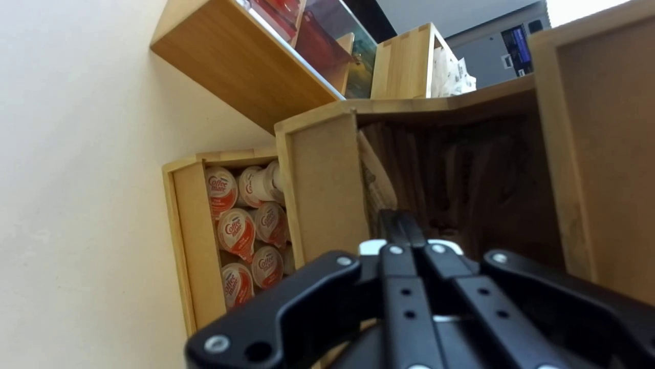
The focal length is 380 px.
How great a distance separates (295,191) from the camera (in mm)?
218

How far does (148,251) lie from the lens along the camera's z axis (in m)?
0.285

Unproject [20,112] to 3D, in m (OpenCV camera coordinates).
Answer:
(-0.192, -0.046, 0.235)

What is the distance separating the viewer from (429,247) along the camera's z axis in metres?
0.130

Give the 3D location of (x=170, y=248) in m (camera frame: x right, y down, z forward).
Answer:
(-0.126, 0.049, 0.300)

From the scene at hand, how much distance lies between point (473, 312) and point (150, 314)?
26.2 centimetres

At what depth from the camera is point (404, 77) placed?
0.364 m

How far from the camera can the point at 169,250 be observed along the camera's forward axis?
0.979 ft

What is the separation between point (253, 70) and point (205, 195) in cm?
12.1

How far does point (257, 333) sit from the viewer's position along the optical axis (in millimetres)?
90

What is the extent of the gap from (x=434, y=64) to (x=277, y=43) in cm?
14.6

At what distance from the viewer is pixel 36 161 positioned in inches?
9.36

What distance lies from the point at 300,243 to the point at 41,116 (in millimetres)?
188

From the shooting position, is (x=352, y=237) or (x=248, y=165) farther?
(x=248, y=165)

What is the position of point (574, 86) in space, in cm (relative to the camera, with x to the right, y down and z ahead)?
(8.3, -3.4, 12.7)

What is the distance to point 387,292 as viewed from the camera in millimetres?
98

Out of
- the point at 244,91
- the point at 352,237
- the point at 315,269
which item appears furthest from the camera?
the point at 244,91

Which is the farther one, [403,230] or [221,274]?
[221,274]

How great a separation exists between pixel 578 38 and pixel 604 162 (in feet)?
0.138

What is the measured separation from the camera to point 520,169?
257mm

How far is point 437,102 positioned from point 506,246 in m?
0.125

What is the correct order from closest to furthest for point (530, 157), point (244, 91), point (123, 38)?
1. point (530, 157)
2. point (123, 38)
3. point (244, 91)

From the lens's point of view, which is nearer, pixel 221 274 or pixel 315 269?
pixel 315 269
